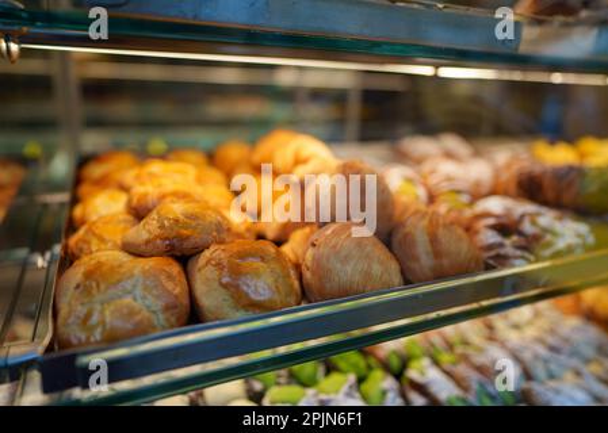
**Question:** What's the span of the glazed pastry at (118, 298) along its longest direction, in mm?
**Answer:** 100

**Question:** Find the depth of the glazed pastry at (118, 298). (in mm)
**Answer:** 485

